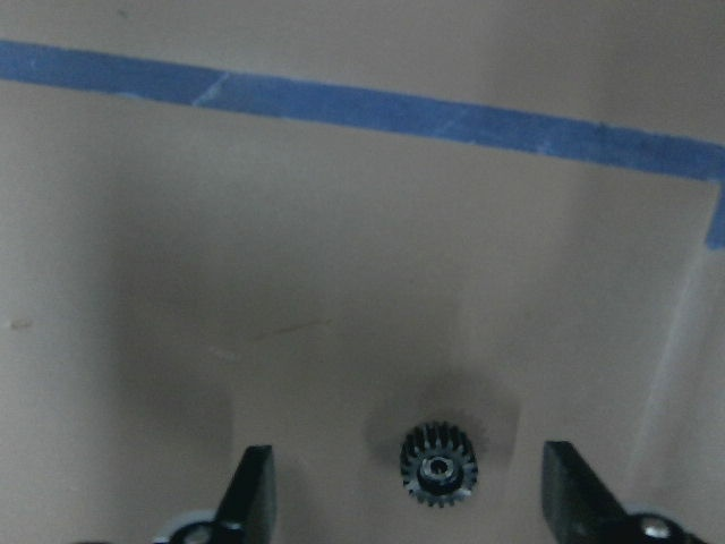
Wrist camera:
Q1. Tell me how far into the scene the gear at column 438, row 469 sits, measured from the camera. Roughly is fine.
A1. about 15 centimetres

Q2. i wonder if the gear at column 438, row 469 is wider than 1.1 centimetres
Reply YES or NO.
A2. YES

